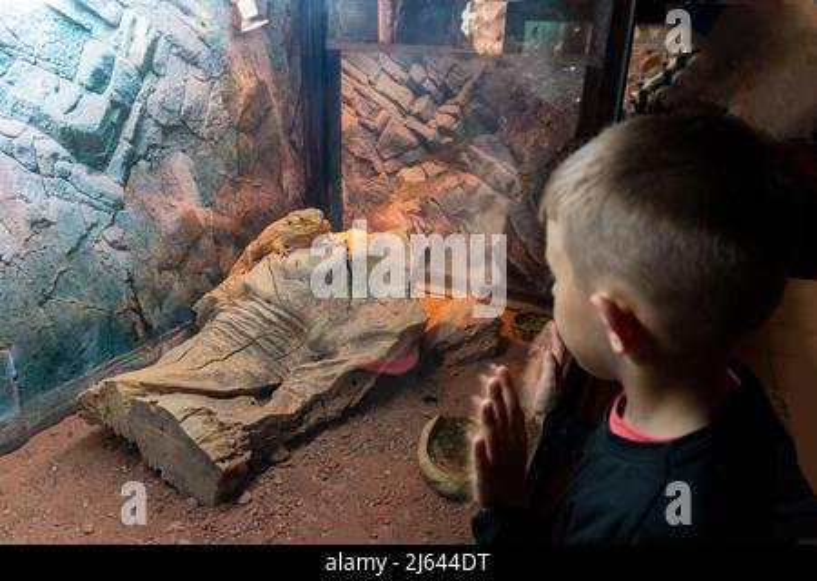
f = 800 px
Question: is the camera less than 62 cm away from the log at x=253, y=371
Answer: Nope.

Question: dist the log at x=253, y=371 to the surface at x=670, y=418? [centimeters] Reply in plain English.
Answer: About 54.9 cm, straight-line.

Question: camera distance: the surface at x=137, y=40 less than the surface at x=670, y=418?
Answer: Nope.

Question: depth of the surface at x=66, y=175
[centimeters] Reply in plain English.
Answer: About 95.9 cm from the camera.

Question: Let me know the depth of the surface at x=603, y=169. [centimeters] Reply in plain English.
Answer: Close to 55.2 cm.

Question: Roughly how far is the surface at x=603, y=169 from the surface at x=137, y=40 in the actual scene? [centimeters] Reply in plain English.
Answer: It comes to 67.1 cm.

